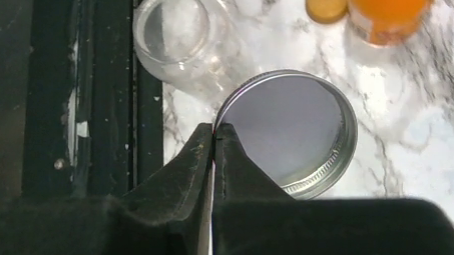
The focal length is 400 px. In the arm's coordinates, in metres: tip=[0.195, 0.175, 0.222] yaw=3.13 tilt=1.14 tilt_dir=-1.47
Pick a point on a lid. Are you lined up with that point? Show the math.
Lid: at (293, 120)
Going straight down, the gripper lands at: (281, 163)
Offset right in the image ≈ 0.029 m
Offset up in the image ≈ 0.004 m
Image right, in the arm's axes = (cos(yaw), sin(yaw)) = (cos(3.13), sin(3.13)) = (-1.000, 0.012)
Image up, in the arm's axes = (-sin(yaw), cos(yaw)) = (-0.012, -1.000)
Move = offset right × image right + offset up × image up = 0.029 × (-1.000, 0.012) + 0.004 × (-0.012, -1.000) = (-0.029, -0.004) m
Goal = tip + move = (0.195, 0.175) + (-0.029, -0.004) = (0.166, 0.171) m
Length of the move = √((-0.029)² + (-0.004)²) = 0.029 m
Lined up (within 0.02 m)? 0.029 ≥ 0.02, so no
